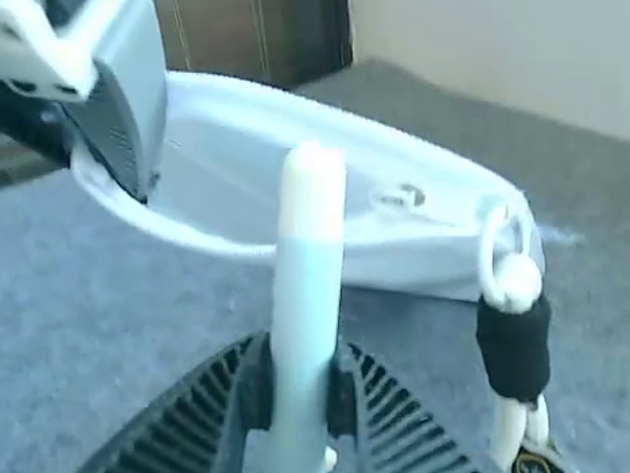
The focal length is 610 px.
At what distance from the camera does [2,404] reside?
0.983ft

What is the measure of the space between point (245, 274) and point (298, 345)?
10.00 inches

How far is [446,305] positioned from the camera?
32.0cm

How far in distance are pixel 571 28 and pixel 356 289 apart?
29.8 centimetres

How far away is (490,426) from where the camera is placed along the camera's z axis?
0.25 metres

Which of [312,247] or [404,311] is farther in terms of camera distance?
[404,311]

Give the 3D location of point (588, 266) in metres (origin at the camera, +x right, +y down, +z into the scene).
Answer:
(0.152, 0.016, 0.332)

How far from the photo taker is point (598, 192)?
0.40 metres

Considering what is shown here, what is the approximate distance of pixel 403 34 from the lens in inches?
25.88

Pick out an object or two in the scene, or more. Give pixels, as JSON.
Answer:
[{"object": "open pouch", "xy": [401, 236]}]

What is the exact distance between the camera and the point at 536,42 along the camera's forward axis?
51.2 cm

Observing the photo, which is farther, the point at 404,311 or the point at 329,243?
the point at 404,311

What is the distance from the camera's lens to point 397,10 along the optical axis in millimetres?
648

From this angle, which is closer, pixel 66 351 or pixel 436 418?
pixel 436 418

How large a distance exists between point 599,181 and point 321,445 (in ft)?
1.15

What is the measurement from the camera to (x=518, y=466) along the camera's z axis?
0.17 m

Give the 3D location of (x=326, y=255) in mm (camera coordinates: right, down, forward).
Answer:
(2, 3, 112)

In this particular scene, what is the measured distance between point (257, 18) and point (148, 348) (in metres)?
0.45
